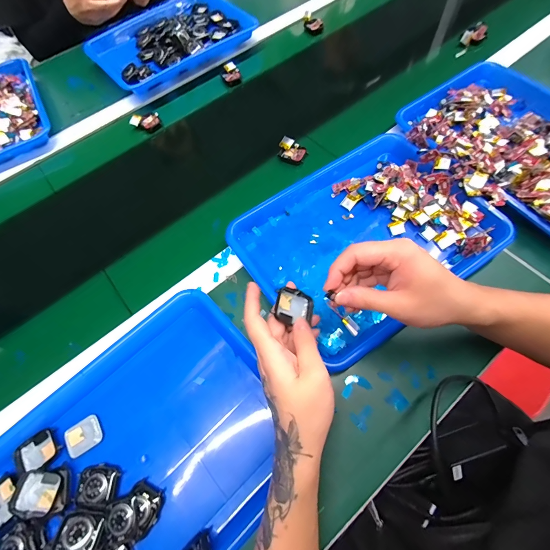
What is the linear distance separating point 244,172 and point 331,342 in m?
1.584

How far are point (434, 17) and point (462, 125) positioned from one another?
86.0 cm

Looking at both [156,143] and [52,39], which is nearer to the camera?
[52,39]

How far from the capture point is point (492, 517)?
309 mm

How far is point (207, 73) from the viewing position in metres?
0.609

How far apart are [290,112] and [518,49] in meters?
0.952

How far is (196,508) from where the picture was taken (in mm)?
301

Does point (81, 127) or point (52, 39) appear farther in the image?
point (52, 39)

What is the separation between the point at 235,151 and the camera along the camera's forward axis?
167.2 cm

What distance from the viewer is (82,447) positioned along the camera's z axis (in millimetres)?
327

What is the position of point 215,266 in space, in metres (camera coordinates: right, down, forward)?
(-0.087, -0.013, 0.424)

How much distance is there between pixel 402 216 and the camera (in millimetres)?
426

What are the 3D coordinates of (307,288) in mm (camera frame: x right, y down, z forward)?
(44, 18, 392)

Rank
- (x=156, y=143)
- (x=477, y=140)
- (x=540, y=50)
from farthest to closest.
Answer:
1. (x=156, y=143)
2. (x=540, y=50)
3. (x=477, y=140)

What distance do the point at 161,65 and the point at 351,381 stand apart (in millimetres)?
692

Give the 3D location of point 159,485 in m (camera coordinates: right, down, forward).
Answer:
(-0.123, 0.223, 0.309)

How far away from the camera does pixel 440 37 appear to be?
3.449ft

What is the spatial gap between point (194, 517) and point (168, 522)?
0.026 m

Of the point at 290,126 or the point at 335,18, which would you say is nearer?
the point at 335,18

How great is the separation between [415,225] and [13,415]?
1.910ft

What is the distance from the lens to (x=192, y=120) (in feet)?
5.023

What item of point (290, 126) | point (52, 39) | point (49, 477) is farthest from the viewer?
point (290, 126)

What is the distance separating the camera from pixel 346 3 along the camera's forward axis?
1036mm
